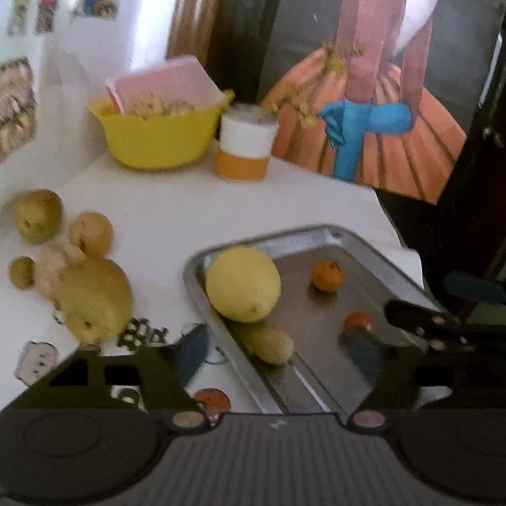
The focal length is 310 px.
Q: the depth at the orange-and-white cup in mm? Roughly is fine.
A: The distance from the camera to the orange-and-white cup is 387 millimeters.
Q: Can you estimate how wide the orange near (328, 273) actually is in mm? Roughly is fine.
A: To grasp the orange near (328, 273), the gripper must open about 29 millimeters.
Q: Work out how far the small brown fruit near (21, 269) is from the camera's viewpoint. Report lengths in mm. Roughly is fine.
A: Measured from the camera, the small brown fruit near (21, 269) is 191 millimeters away.
